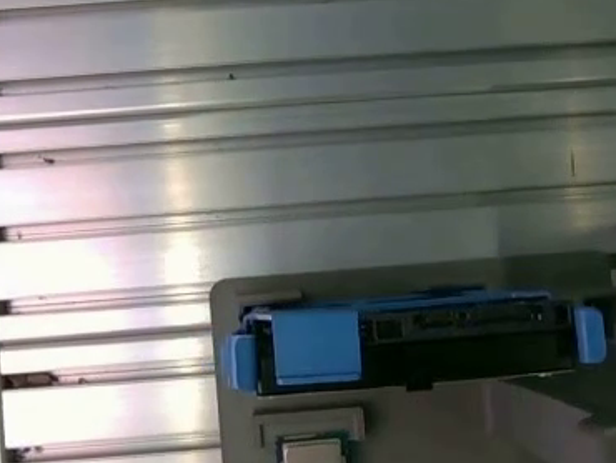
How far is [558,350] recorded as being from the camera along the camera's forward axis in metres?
0.207

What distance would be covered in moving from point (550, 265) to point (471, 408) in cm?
8.9

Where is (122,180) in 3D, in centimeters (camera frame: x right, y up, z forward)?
(-10.2, 2.8, 36.2)

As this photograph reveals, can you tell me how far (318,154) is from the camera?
36.8 centimetres

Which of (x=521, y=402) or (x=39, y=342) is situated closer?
(x=521, y=402)

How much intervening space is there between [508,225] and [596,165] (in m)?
0.061

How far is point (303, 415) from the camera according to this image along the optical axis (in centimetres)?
33.8

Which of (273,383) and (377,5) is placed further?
(377,5)

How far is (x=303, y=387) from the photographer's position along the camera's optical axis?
200mm

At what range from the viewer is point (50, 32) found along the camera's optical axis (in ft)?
1.205

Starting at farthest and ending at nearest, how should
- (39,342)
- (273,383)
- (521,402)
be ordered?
(39,342), (521,402), (273,383)

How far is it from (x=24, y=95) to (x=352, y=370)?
264 millimetres

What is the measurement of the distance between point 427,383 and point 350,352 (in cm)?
2.7

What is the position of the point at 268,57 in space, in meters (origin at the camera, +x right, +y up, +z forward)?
(-0.022, 0.096, 0.371)

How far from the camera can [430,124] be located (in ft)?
1.222

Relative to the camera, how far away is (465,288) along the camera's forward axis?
34.7 centimetres

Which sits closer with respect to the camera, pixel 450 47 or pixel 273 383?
pixel 273 383

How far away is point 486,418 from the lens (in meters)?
0.352

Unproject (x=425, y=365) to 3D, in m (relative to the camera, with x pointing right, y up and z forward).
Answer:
(0.036, -0.042, 0.205)

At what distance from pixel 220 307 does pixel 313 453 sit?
9.0cm

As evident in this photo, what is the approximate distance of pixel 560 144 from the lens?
37.4 cm

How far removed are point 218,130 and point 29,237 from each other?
120 millimetres

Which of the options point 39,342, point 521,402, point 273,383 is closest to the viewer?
point 273,383
